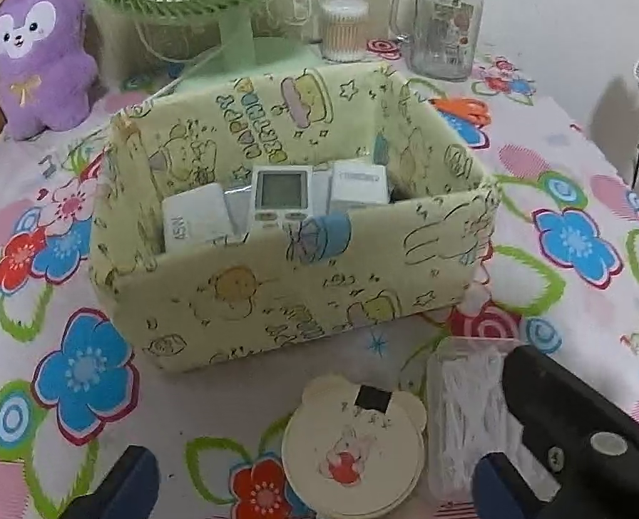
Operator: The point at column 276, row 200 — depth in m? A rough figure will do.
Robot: 0.30m.
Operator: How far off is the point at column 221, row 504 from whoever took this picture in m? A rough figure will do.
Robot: 0.20m.
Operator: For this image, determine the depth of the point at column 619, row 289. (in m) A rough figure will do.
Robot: 0.28m.
